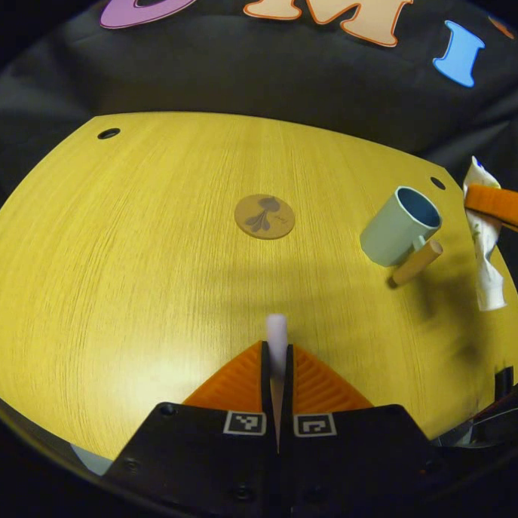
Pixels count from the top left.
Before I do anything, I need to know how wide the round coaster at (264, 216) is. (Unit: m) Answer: Approx. 0.073 m
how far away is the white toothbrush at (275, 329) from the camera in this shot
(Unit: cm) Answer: Approx. 13.7 cm
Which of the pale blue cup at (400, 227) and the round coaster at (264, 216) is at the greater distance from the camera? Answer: The round coaster
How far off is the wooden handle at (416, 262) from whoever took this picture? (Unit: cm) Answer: Approx. 21.3 cm
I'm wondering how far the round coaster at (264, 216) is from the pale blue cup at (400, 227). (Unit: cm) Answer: Approx. 15.4 cm
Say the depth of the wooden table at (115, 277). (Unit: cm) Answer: Approx. 19.3 cm
